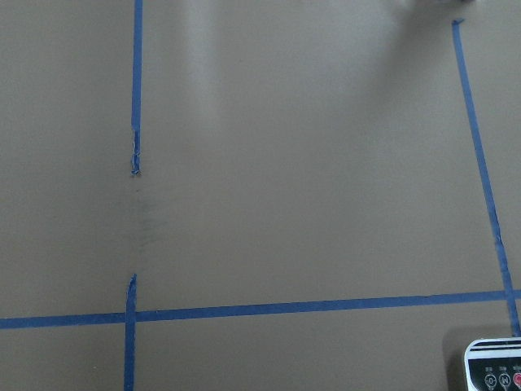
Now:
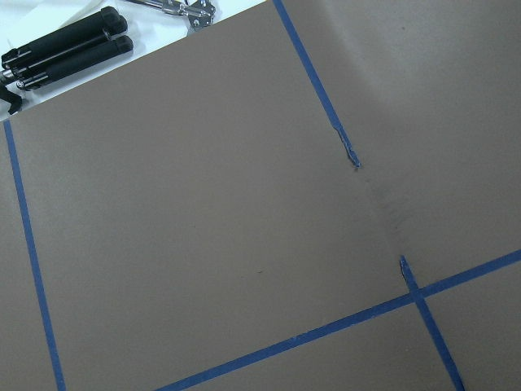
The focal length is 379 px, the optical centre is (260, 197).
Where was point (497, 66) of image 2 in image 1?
[302, 131]
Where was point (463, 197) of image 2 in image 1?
[216, 238]
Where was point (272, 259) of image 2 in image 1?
[7, 233]
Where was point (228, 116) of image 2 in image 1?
[35, 74]
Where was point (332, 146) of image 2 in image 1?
[121, 144]
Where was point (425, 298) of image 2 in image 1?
[136, 322]
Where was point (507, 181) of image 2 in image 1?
[261, 238]
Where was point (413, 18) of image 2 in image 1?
[253, 57]
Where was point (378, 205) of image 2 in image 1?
[137, 218]
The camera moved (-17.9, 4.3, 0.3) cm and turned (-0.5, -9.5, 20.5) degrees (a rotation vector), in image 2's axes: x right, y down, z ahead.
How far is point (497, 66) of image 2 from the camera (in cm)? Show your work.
Same point in image 1: (302, 131)
Lens distortion: small
Without the rotation = (302, 131) rotated by (0.5, 9.5, -20.5) degrees = (339, 104)
Disparity in x = 339 − 497 = -158 px
Pixels from centre = 339 − 260 = 79 px
Depth = (focal length × move right − pixels from centre × move ahead) ÷ disparity = (379 × (-17.9) − 79 × 0.3) ÷ (-158) = (-6784.1 − 23.7) ÷ (-158) = -6807.8 ÷ (-158) = 43.1 cm
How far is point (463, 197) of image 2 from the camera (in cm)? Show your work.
Same point in image 1: (216, 238)
Lens distortion: small
Without the rotation = (216, 238) rotated by (0.5, 9.5, -20.5) degrees = (294, 236)
Disparity in x = 294 − 463 = -169 px
Pixels from centre = 294 − 260 = 34 px
Depth = (focal length × move right − pixels from centre × move ahead) ÷ disparity = (379 × (-17.9) − 34 × 0.3) ÷ (-169) = (-6784.1 − 10.2) ÷ (-169) = -6794.3 ÷ (-169) = 40.2 cm
